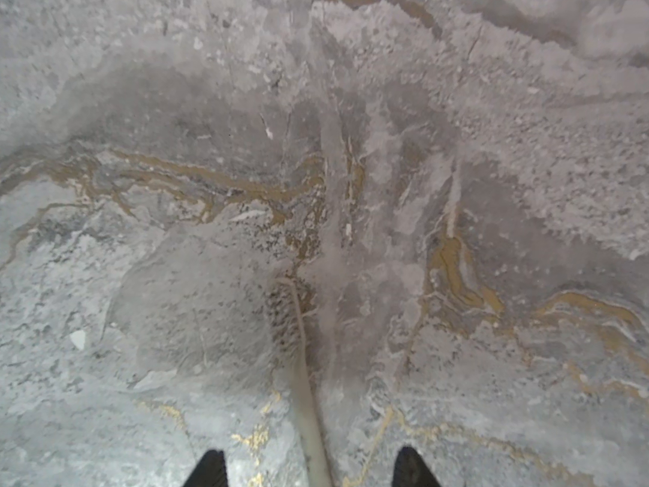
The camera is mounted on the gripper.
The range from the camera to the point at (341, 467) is 13.5 cm.
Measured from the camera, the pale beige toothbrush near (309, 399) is 13.3 cm away.
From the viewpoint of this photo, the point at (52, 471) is 13.2 cm away.
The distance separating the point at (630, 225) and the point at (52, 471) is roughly 20.5 cm.
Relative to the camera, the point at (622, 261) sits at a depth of 13.3 cm.
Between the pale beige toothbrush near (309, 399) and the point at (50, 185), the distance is 10.5 cm.
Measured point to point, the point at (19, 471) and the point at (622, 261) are 21.0 cm apart.
